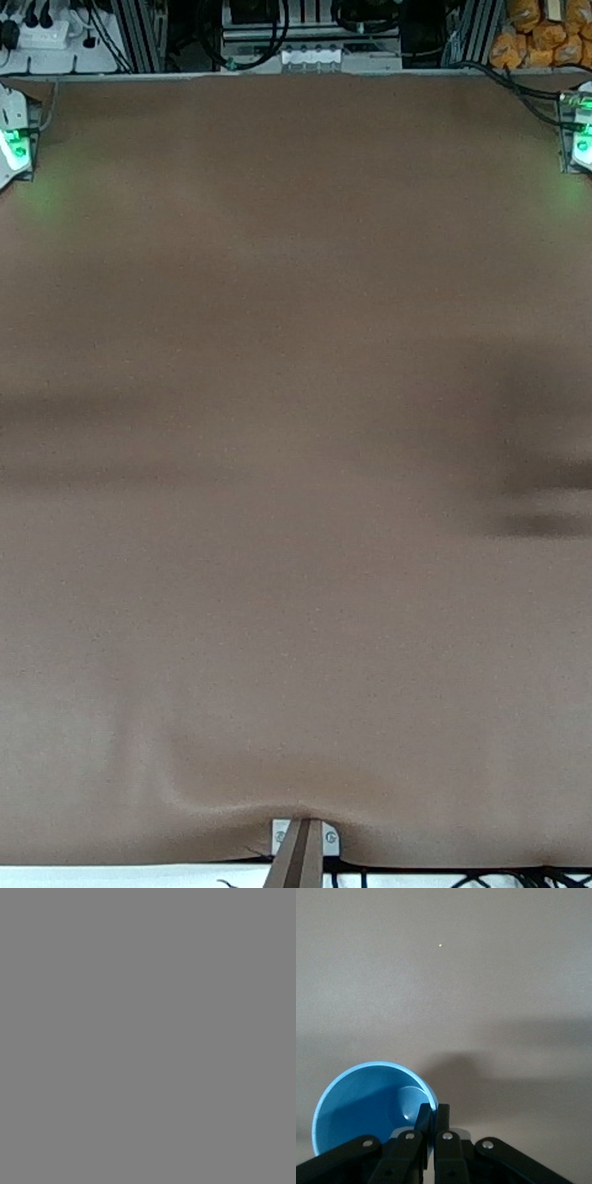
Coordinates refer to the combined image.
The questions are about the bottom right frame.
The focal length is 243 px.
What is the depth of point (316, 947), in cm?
27.2
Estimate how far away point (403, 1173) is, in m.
0.09
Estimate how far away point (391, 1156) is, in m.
0.10
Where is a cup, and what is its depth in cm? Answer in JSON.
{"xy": [367, 1106], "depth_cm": 19.1}
